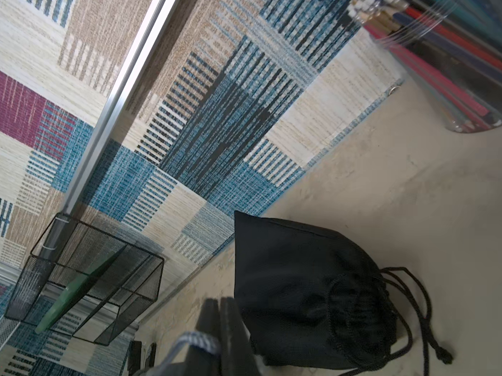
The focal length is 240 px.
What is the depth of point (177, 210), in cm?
63.9
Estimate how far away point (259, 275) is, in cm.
31.6
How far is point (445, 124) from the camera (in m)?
0.293
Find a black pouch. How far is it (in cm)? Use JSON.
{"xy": [321, 315], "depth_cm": 24.5}
